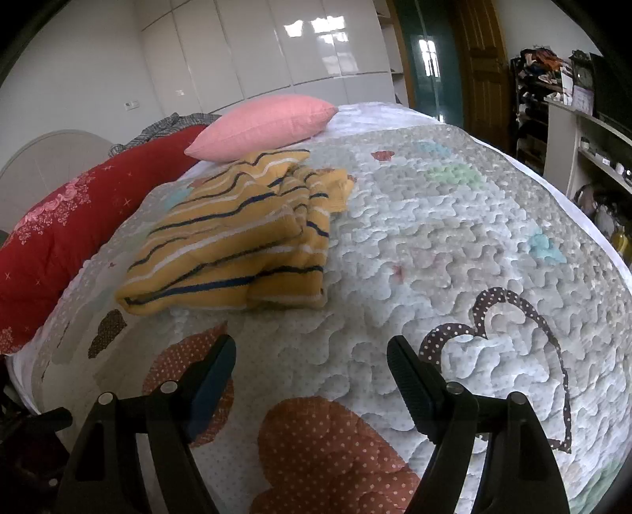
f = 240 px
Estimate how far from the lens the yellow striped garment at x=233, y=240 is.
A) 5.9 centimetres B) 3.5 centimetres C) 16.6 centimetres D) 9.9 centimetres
C
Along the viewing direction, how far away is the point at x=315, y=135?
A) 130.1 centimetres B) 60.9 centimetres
B
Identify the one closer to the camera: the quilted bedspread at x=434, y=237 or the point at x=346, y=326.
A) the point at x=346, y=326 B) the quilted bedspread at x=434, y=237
A
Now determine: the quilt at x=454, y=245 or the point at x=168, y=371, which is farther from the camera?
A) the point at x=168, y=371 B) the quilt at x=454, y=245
B
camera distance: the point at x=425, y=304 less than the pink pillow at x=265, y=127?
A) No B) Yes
B
